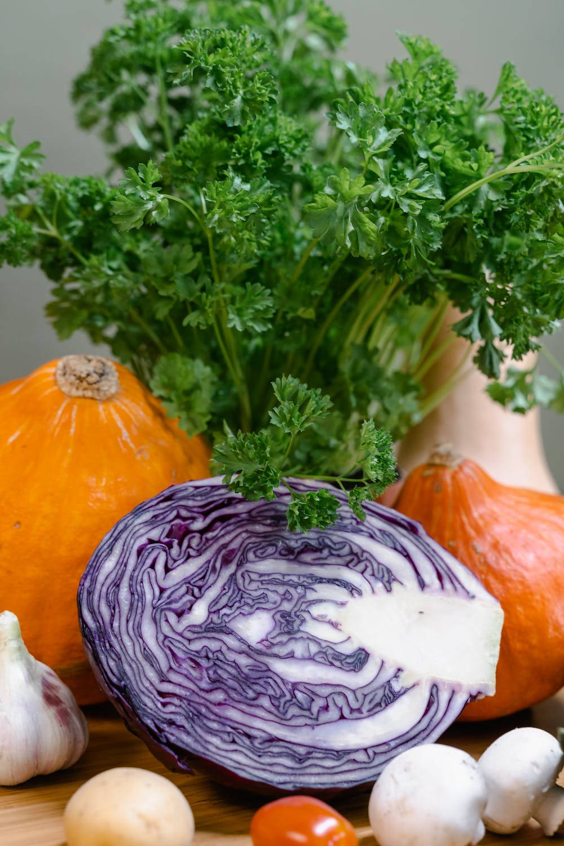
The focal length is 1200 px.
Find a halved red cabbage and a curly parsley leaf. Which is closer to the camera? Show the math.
Halved red cabbage: pixel (281, 637), depth ≈ 47.4 cm
Curly parsley leaf: pixel (185, 390), depth ≈ 56.1 cm
Comparison: 47.4 < 56.1
Closer: halved red cabbage
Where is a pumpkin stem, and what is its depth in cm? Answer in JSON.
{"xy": [87, 377], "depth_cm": 55.4}
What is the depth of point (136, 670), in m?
0.460
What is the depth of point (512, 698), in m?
0.530
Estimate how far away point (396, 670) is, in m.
0.471
